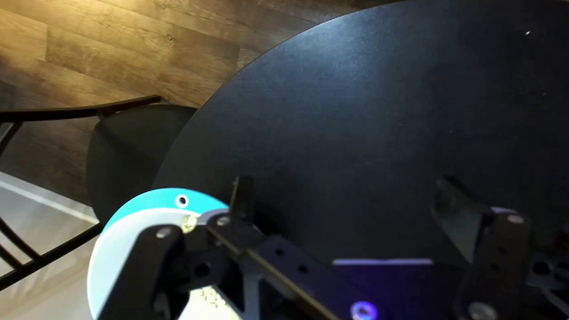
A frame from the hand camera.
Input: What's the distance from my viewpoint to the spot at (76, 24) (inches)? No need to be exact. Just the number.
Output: 58
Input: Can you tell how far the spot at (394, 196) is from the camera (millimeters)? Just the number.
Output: 513
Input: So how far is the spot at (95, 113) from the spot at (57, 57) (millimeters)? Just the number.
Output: 795
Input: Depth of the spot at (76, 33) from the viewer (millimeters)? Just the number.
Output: 1477
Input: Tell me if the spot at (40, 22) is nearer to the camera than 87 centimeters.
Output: No.
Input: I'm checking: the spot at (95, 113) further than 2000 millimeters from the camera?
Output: No.
